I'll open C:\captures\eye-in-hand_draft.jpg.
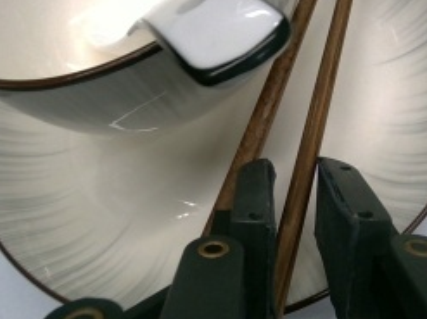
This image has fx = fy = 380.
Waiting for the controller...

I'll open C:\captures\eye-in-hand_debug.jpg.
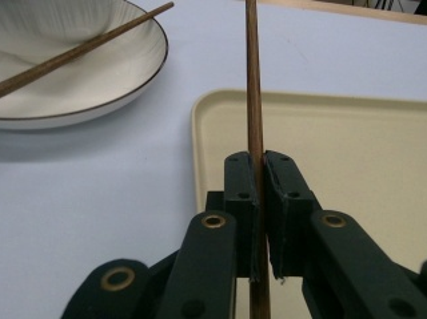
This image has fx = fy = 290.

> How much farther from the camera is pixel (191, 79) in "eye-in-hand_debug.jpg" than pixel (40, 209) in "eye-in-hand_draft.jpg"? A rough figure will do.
12 centimetres
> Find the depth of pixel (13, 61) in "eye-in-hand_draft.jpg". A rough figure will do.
13 centimetres
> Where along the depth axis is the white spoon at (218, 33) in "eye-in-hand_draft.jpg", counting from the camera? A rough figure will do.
6 centimetres
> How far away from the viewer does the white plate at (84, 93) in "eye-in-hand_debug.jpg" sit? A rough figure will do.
22 centimetres
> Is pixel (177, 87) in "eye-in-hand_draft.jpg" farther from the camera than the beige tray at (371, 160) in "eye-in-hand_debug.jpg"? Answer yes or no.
No
